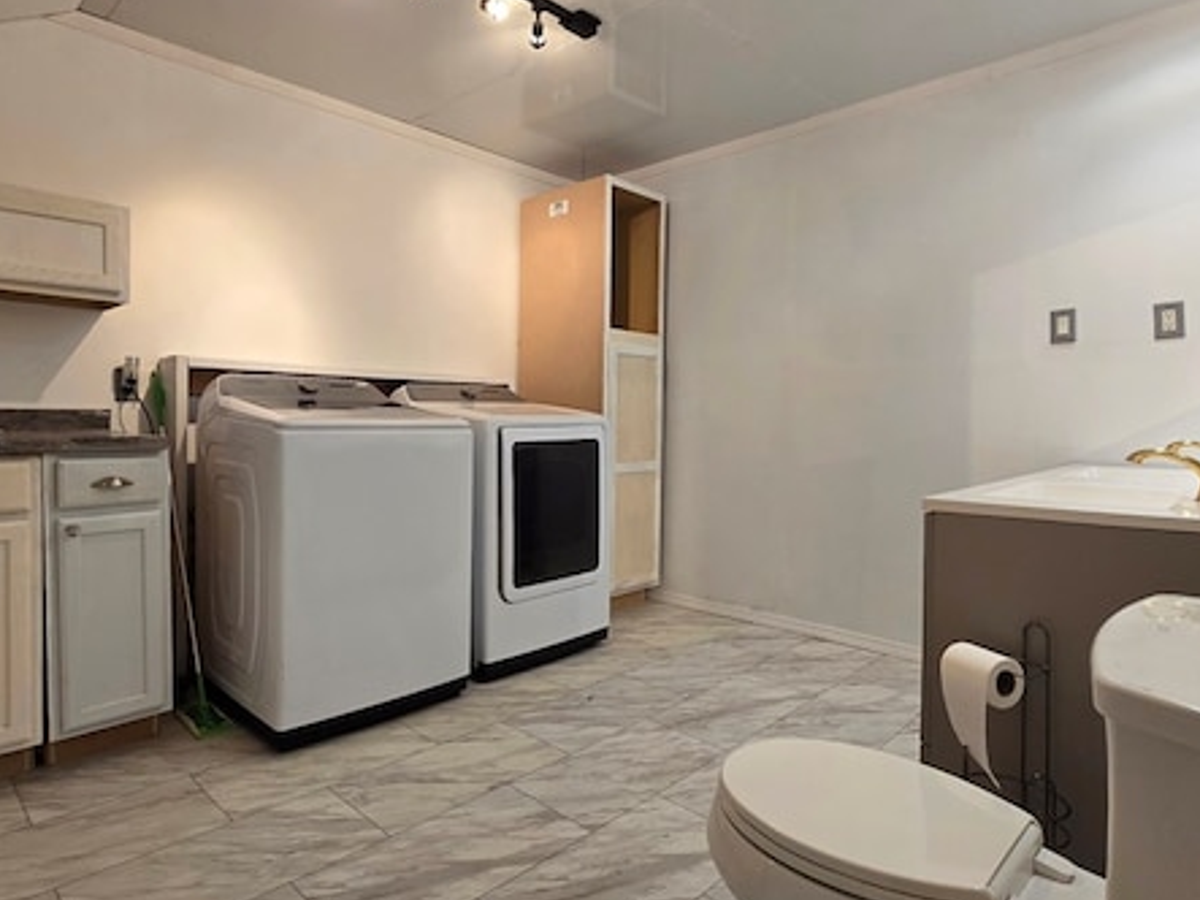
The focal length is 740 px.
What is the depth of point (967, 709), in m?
1.221
